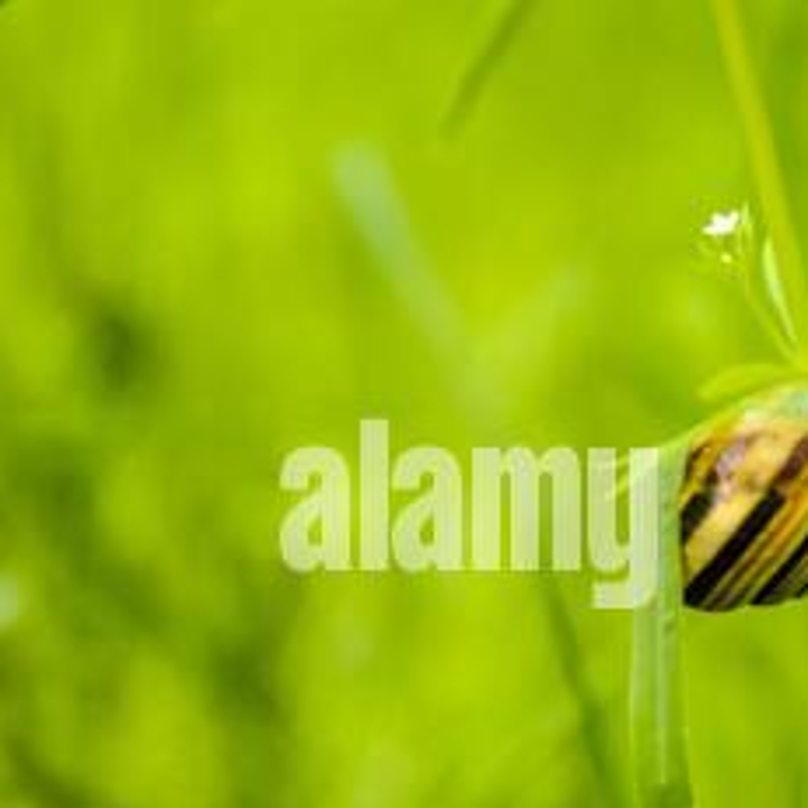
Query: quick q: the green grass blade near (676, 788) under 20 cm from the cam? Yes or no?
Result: No
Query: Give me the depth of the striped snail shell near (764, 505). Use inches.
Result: 15.2 in
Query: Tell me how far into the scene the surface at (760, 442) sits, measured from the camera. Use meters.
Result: 0.387 m
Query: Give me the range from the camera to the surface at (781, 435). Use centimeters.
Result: 38.6 cm
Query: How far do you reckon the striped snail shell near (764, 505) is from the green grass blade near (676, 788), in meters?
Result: 0.026 m
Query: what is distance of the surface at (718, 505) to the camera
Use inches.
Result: 15.3 in
